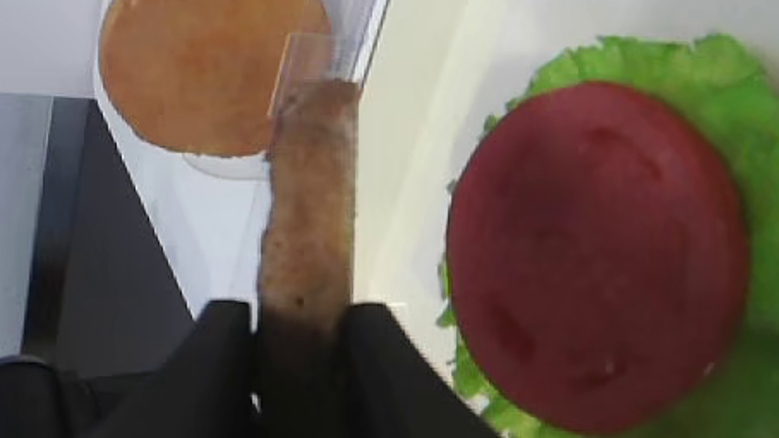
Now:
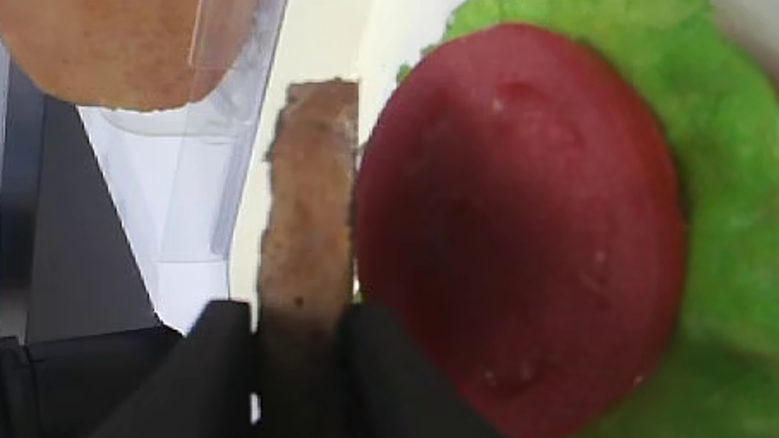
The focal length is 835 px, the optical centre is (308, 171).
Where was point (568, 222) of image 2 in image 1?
[647, 240]
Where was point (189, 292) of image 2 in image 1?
hidden
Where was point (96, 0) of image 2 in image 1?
[192, 58]
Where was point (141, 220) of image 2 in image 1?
[192, 263]
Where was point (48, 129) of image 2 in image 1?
[84, 181]
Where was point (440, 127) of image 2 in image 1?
[528, 166]
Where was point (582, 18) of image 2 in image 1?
[654, 78]
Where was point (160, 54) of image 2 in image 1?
[242, 106]
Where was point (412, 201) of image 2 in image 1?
[502, 229]
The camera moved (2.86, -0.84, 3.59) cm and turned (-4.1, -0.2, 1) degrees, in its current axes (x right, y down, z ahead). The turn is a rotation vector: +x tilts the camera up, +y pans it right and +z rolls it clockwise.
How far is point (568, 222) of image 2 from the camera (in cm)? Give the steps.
Match in image 1: (647, 240)
Lens distortion: small
Without the rotation = (647, 240) rotated by (4.1, 0.2, -1) degrees = (650, 174)
Shift in x = 650 - 568 = 82 px
Pixels from centre = 650 - 308 = 342 px
Depth = (focal length · move right - pixels from centre · move ahead) / shift = (835 · 2.86 - 342 · 3.59) / 82 = (2388.1 - 1227.78) / 82 = 1160.32 / 82 = 14.2 cm
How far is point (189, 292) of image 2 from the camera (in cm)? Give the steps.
Match in image 1: hidden, so can't triangulate
Estimated depth ≈ 42.8 cm
